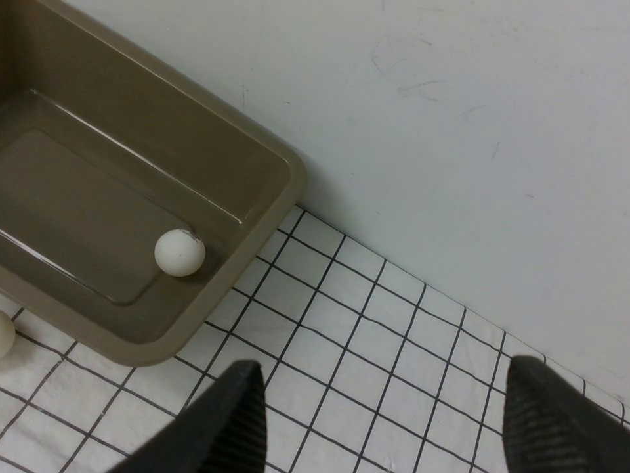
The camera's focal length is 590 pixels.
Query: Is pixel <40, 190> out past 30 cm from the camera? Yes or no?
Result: yes
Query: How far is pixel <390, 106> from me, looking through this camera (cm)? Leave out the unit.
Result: 46.7
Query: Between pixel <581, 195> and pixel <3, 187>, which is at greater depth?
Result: pixel <3, 187>
